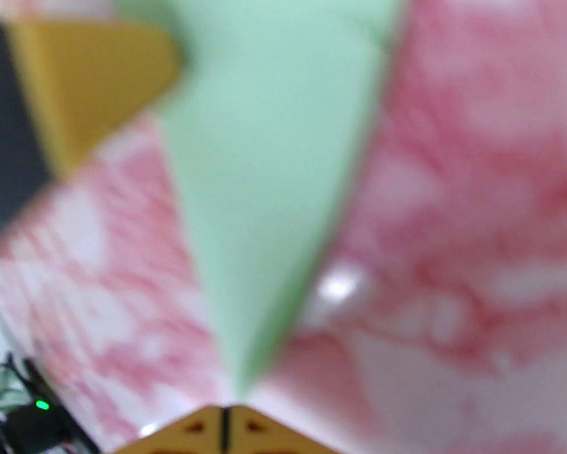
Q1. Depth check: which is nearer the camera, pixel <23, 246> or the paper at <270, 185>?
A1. The paper at <270, 185>.

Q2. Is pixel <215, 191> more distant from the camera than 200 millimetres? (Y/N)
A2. N.

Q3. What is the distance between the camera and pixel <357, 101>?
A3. 67 millimetres.

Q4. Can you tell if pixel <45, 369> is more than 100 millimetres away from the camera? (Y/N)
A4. Y.

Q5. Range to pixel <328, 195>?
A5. 76 millimetres.

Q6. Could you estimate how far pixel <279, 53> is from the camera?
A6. 74 millimetres.

